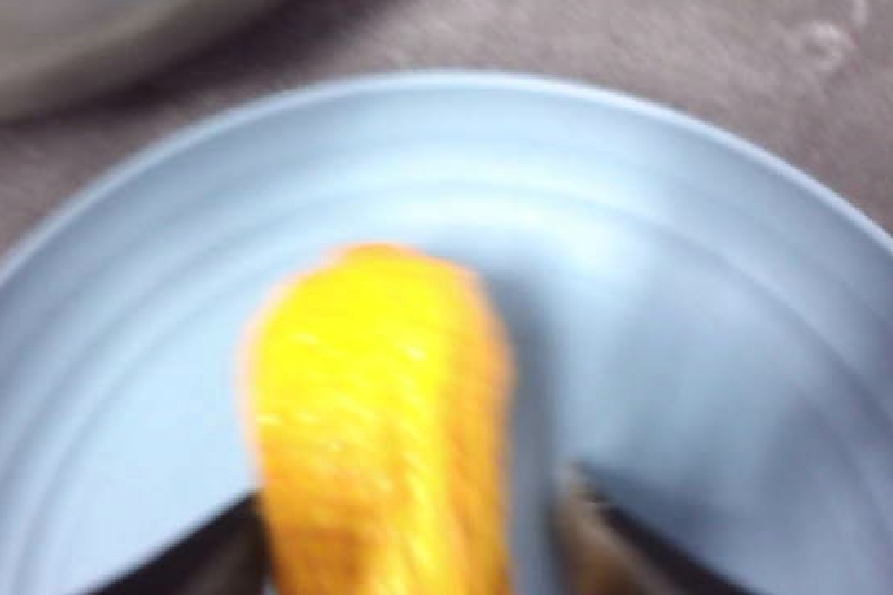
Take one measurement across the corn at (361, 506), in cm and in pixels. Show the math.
Physical size ~ 3.7 cm
Endpoints: (260, 515), (504, 494)
Apparent size = sqrt((504 - 260)**2 + (515 - 494)**2) = 245 px
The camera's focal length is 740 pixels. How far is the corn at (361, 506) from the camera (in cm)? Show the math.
Depth = focal length * physical size / apparent size = 740 * 3.7 / 245 = 11.2 cm
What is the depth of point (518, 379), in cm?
14.2
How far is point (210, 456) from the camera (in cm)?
14.3
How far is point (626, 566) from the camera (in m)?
0.104
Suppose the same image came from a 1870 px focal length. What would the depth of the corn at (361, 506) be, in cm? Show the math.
Depth = focal length * physical size / apparent size = 1870 * 3.7 / 245 = 28.2 cm
